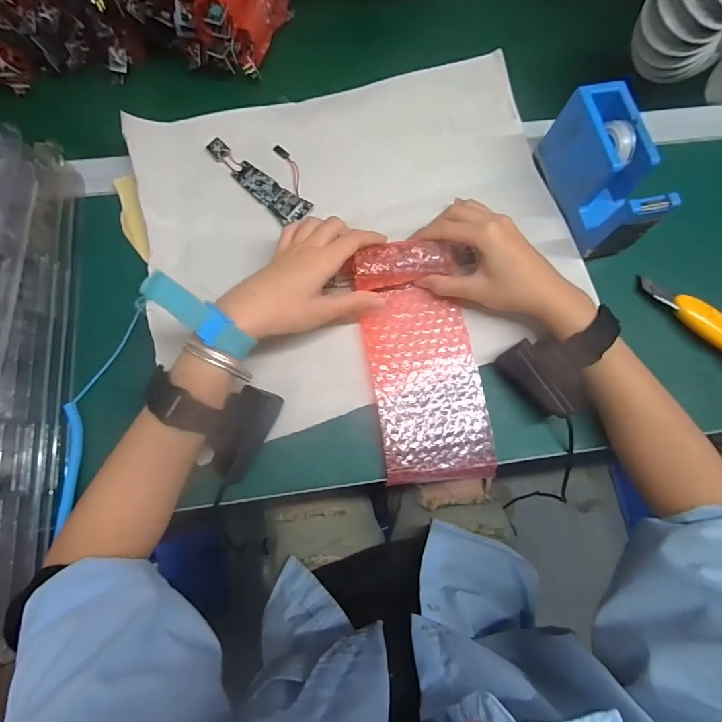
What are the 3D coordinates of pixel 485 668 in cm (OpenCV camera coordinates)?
(8.9, 22.0, 28.9)

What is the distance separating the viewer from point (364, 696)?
27.1cm

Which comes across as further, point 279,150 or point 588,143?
point 279,150

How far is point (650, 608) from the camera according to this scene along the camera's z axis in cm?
26.7

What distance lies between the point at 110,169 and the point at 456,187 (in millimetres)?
353

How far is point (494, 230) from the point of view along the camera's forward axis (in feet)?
1.06

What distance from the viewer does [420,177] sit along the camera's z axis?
1.355ft

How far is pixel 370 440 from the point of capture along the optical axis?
34.1cm

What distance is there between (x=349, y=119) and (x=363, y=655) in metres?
0.48

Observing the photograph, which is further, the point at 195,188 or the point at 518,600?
the point at 518,600

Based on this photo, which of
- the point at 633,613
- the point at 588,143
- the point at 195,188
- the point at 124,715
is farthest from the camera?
the point at 195,188

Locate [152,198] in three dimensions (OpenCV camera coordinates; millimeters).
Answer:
(-192, -150, 373)

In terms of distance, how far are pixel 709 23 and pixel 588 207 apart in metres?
0.16

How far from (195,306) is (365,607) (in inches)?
14.79

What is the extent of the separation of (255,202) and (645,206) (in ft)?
1.10

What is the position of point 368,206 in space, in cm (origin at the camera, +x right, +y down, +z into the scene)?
(0.8, -15.2, 39.8)

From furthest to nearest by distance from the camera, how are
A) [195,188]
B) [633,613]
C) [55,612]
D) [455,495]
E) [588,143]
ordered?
[455,495] → [195,188] → [588,143] → [633,613] → [55,612]

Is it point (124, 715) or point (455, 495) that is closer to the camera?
point (124, 715)

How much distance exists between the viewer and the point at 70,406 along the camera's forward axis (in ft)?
1.09

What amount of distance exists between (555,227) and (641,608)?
320 millimetres

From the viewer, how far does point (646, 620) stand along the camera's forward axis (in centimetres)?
26.3

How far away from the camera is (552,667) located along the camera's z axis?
0.973 feet

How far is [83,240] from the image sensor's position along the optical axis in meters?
0.38
